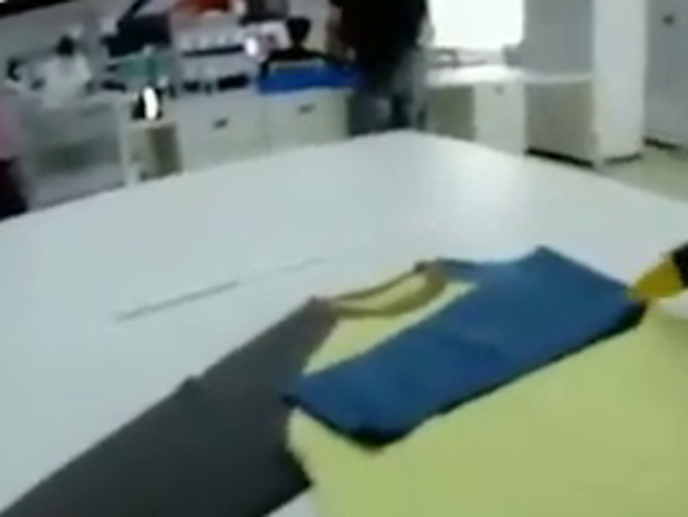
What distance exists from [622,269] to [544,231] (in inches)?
4.97

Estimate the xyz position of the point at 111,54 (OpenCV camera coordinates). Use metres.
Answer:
(-2.443, -2.108, 5.261)

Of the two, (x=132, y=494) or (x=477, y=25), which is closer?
(x=132, y=494)

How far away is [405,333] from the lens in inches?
16.82

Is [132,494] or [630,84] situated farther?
[630,84]

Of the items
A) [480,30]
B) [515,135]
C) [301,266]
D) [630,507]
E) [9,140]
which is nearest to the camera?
[630,507]

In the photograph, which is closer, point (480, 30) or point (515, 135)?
point (515, 135)

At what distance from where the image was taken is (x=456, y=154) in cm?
103.5

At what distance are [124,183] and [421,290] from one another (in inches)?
79.02

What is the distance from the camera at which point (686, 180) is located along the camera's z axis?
11.650 feet

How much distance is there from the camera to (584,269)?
1.559 feet

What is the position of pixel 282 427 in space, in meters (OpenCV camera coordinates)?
(-0.040, 0.103, 0.339)

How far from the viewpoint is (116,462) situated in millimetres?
322

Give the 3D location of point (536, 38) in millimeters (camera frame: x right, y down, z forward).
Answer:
(1527, -1844, 4246)

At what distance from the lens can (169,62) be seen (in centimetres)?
548.8

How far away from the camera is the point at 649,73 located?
441.2 cm

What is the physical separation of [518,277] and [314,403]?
0.782 feet

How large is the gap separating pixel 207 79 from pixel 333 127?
356.9 cm

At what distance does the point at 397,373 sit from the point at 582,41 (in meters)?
4.283

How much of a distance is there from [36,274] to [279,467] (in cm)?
52.1

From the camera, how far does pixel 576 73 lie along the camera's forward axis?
384.6 centimetres

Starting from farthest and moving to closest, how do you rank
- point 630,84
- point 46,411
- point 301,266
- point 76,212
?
point 630,84 → point 76,212 → point 301,266 → point 46,411

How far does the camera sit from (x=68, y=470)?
12.36 inches
